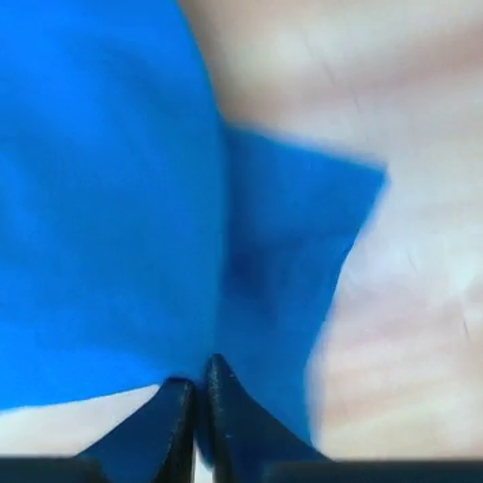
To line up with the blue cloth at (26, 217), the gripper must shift left.
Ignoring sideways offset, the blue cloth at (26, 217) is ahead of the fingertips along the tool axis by 8.4 cm.
